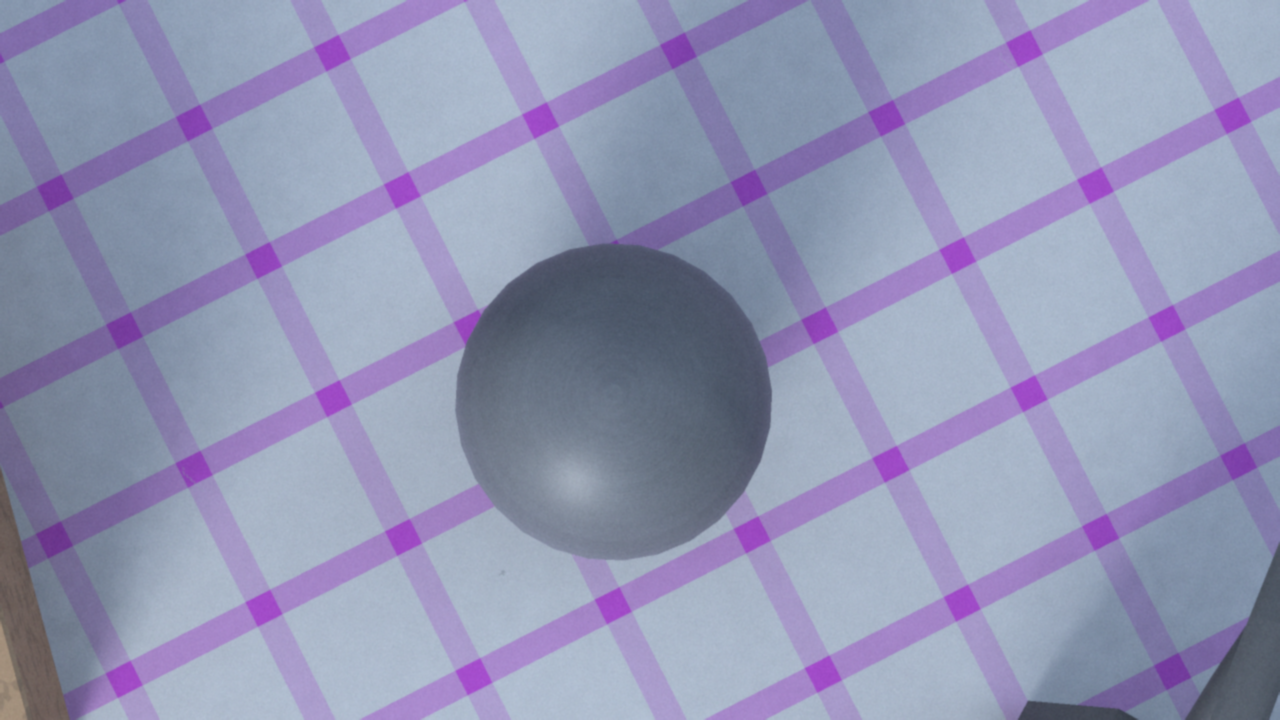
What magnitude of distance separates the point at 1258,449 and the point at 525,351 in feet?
0.476

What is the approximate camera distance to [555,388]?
74.8 centimetres

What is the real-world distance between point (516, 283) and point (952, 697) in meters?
0.115

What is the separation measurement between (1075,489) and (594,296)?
0.351 ft

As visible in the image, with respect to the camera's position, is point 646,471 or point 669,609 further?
point 669,609

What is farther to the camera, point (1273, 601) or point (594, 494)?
point (594, 494)

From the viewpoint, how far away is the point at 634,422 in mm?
747

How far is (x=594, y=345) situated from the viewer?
2.456ft

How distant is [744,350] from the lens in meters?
0.761

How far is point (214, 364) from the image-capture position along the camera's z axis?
803 mm

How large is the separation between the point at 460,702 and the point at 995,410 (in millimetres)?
113

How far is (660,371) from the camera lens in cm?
74.8

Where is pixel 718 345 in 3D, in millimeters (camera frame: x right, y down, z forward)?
(14, -3, 756)

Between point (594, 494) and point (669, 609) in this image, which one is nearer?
point (594, 494)

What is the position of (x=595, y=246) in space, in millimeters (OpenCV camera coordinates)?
(-8, -20, 771)

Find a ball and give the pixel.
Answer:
[613, 401]

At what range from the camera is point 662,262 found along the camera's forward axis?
0.764 metres

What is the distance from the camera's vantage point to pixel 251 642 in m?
0.800
